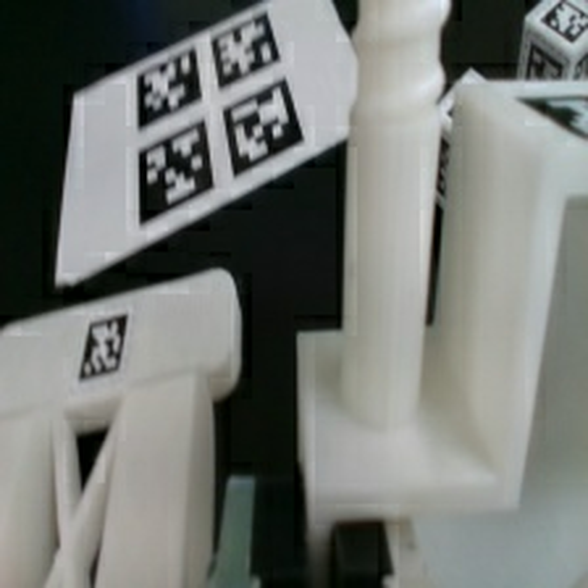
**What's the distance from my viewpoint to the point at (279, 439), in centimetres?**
18.7 cm.

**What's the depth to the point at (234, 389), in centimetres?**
20.1 cm.

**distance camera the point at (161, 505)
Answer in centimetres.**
14.9 cm.

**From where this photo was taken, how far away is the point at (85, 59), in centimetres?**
36.7 cm.

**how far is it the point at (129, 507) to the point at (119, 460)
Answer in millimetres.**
14 mm.

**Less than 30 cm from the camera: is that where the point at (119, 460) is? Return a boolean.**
True

